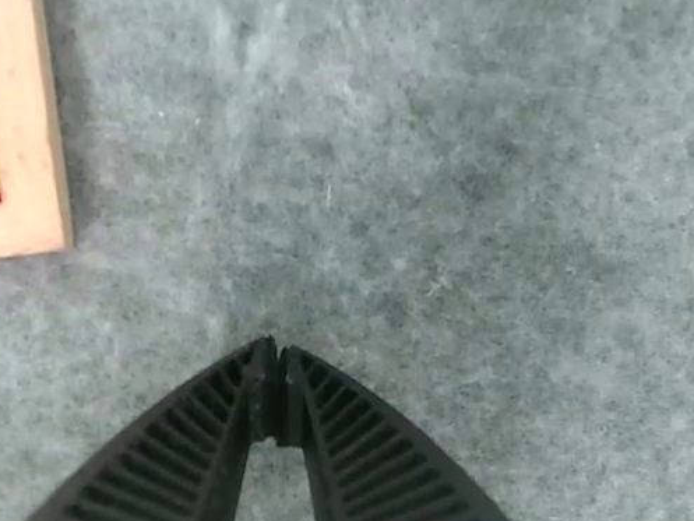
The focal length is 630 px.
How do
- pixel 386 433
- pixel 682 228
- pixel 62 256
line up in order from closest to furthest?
pixel 386 433 < pixel 62 256 < pixel 682 228

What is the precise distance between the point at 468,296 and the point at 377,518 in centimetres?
6.4

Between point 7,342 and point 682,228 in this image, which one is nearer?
point 7,342

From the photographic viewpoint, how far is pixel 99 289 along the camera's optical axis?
12.4 cm

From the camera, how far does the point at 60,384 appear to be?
12.4 cm

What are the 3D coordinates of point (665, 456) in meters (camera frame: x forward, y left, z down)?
(0.150, -0.074, 0.046)

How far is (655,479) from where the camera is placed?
15.0 cm

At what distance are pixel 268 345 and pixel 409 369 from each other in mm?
32

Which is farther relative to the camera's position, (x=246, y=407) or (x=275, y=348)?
(x=275, y=348)

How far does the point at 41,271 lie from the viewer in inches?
4.79

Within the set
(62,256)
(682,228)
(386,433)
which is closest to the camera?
(386,433)

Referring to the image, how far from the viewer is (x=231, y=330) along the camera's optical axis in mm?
129

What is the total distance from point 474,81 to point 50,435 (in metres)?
0.113

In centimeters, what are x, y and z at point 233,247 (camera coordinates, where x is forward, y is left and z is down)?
(12.8, 2.3, -0.3)

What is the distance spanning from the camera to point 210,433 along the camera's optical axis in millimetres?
103

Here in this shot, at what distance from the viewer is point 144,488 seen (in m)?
0.086

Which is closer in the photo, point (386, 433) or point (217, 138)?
point (386, 433)

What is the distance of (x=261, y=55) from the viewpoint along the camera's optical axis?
0.127m

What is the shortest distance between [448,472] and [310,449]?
25mm

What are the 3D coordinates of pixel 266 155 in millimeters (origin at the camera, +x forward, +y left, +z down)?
(128, 17, -21)

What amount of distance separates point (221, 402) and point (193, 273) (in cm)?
3.1

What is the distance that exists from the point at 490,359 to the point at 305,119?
0.066m

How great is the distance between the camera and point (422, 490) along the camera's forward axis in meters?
0.089
